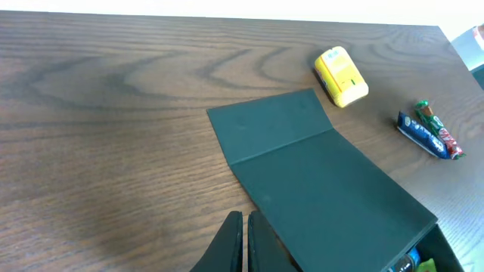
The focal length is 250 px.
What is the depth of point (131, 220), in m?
0.24
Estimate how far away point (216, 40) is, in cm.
37.5
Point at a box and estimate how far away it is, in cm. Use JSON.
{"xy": [318, 181], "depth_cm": 30.7}
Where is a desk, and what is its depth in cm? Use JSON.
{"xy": [114, 113], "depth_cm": 26.9}
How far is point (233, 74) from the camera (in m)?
0.36
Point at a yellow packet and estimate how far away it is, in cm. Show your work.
Location: (340, 75)
Edges: (324, 52), (354, 101)
Size in pixels = √((354 − 324)² + (101 − 52)²) = 57 px
Actual size ≈ 9.6 cm
Depth = focal length × actual size / size in pixels = 250 × 9.6 / 57 = 42.1 cm
